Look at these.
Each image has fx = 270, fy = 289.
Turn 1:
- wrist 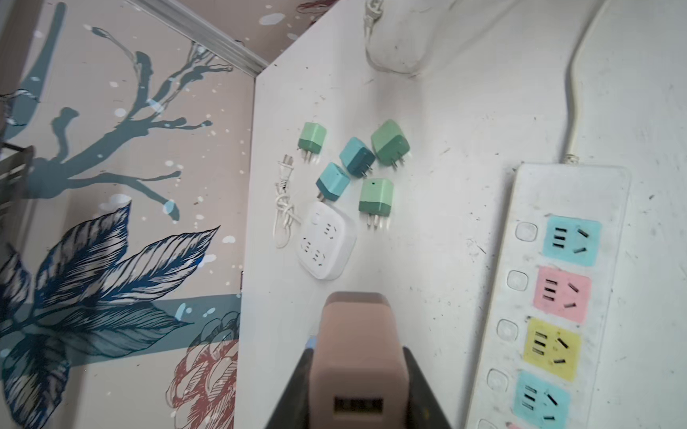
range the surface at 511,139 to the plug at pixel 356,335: 0.29 meters
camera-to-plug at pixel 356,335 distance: 0.08 meters
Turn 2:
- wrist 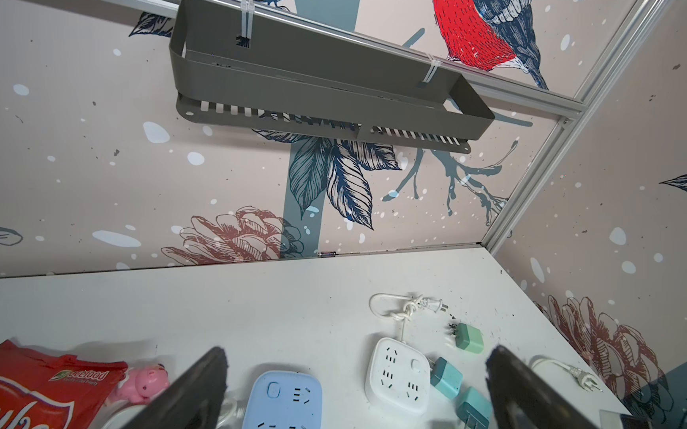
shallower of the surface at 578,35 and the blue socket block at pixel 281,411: The blue socket block at pixel 281,411
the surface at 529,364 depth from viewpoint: 0.53 meters
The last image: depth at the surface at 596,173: 0.58 meters
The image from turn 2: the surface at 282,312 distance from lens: 0.50 meters
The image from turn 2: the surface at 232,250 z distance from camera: 0.58 meters
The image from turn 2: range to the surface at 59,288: 0.45 meters
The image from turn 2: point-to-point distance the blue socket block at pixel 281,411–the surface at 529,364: 0.49 meters
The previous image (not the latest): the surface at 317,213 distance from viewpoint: 0.43 meters
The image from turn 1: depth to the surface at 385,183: 0.36 meters
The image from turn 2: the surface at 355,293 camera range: 0.57 meters
